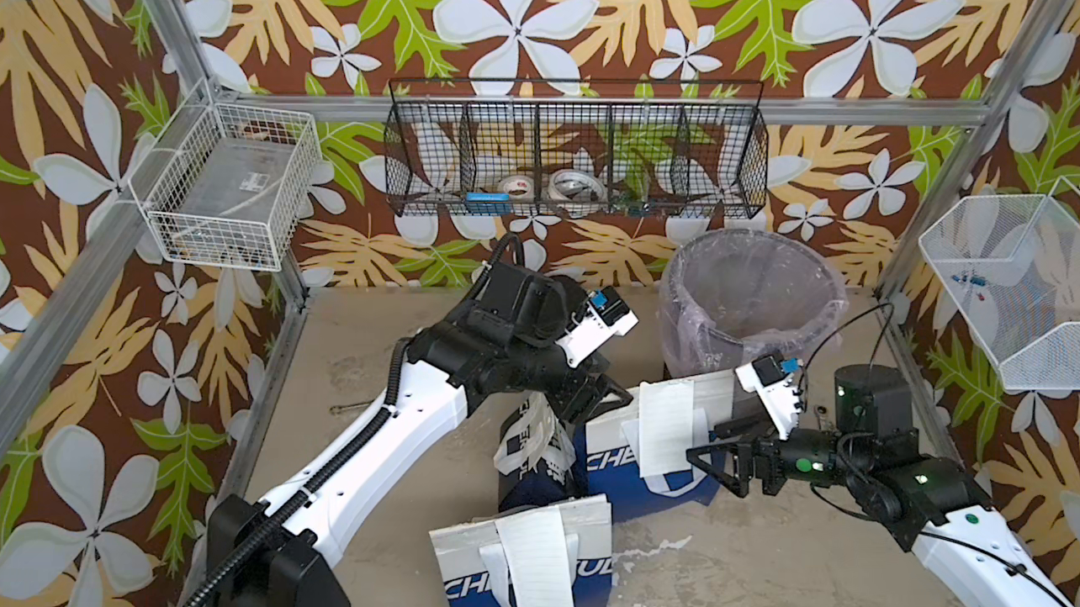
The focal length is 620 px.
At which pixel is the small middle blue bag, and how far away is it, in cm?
(536, 484), 84.3 cm
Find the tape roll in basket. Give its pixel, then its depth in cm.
(574, 189), 98.9 cm
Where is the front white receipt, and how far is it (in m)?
(534, 544), 0.678 m
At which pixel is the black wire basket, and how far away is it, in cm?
(468, 146), 98.5 cm
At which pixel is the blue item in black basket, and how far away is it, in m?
(479, 202), 0.918 m
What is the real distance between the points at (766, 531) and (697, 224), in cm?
55.9
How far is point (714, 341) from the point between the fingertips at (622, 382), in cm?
14.6
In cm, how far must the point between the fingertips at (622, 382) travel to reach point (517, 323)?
19.4
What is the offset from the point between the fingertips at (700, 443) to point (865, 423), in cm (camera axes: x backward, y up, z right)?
14.3, 4.1, 12.8
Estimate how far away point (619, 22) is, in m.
0.86
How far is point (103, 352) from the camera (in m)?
0.74
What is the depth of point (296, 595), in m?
0.42
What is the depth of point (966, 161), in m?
1.01
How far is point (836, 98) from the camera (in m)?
0.96
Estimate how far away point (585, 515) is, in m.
0.67
